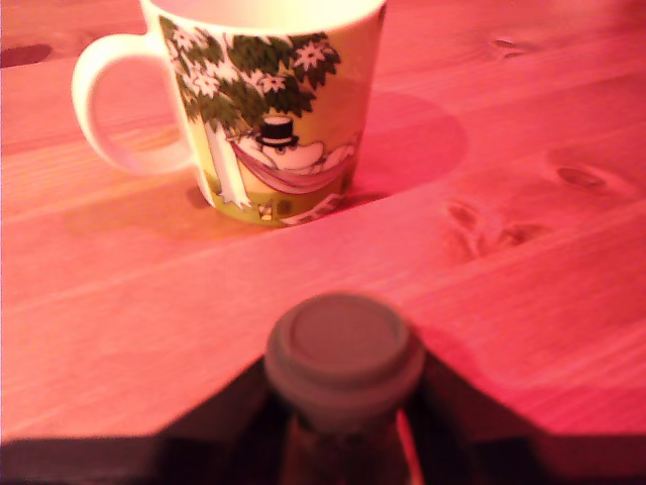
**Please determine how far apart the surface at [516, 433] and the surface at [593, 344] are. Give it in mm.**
about 96mm

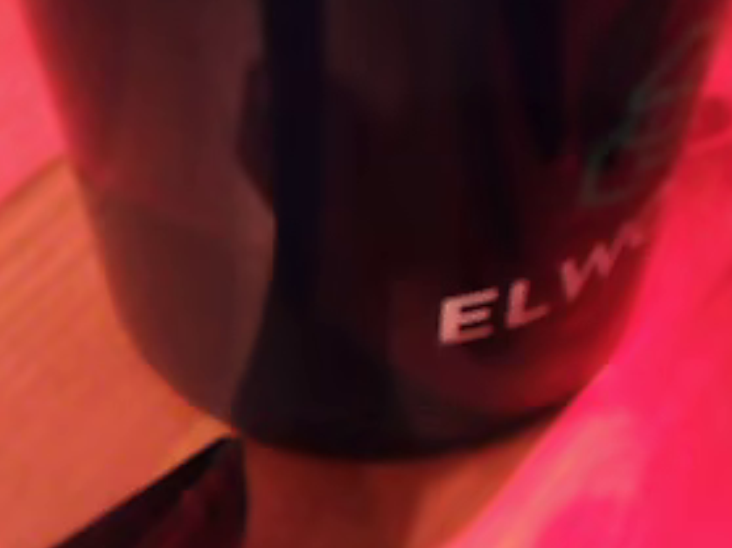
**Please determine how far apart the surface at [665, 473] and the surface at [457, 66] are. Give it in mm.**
about 85mm

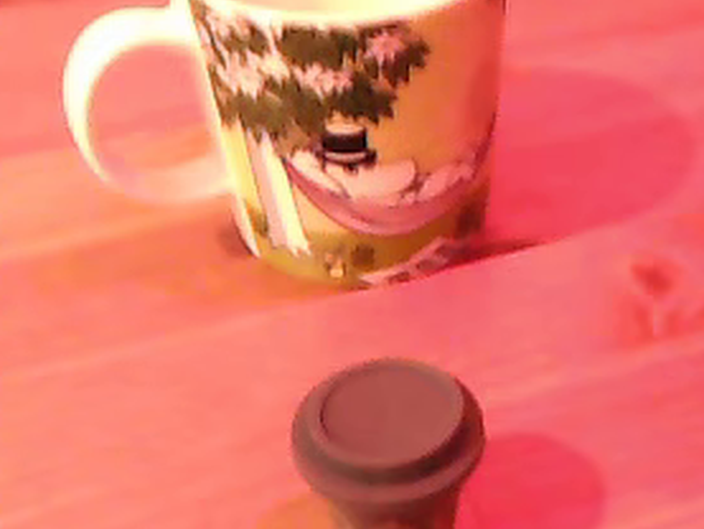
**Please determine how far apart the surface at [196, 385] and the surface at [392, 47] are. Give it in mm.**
about 92mm

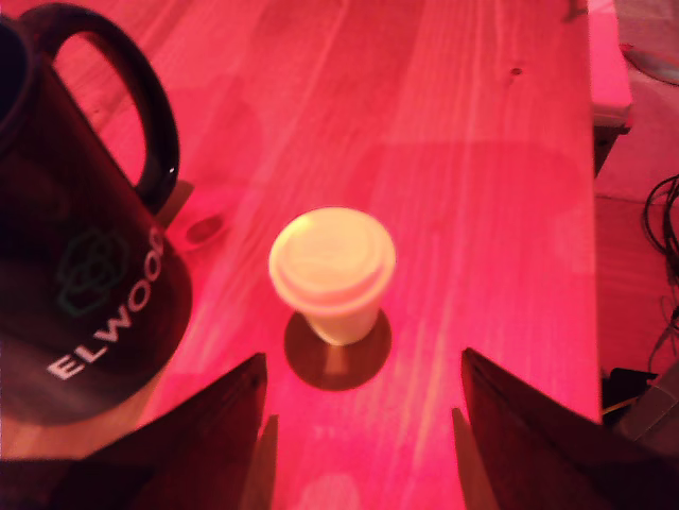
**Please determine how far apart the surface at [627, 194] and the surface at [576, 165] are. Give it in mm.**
about 1120mm

